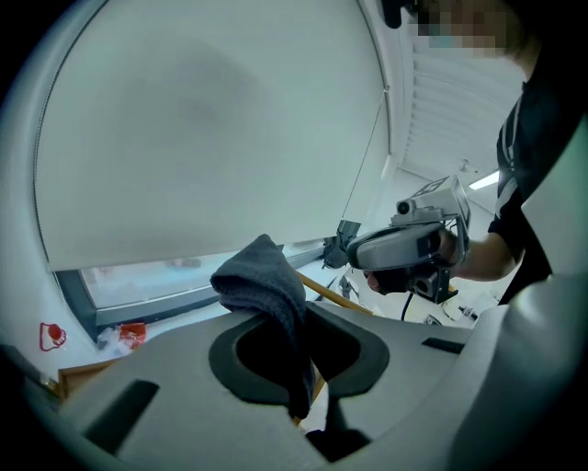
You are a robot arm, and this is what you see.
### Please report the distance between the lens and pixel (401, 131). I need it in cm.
171.2 cm

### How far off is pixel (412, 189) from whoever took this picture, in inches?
109.7 in

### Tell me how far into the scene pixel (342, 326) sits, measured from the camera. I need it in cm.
6.7 cm

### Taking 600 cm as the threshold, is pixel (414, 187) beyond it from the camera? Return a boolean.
false

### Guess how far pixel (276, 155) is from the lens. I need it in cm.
47.5 cm

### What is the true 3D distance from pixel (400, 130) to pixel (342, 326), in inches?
118.6 in

